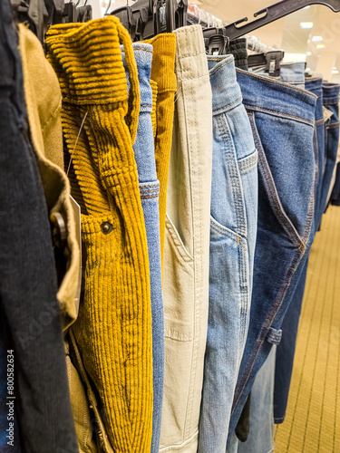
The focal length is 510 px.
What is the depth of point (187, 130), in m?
0.818
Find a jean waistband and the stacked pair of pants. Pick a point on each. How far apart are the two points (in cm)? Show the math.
Jean waistband: at (276, 97), depth ~ 97.5 cm
Stacked pair of pants: at (276, 212), depth ~ 101.1 cm
Gap in the image plane ~ 21.9 cm
Depth gap = 101.1 - 97.5 = 3.6 cm
Distance = sqrt(gap in the image plane**2 + depth gap**2) = sqrt(21.9**2 + 3.6**2) = 22.2 cm
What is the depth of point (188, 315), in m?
0.855
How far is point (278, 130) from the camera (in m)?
0.992
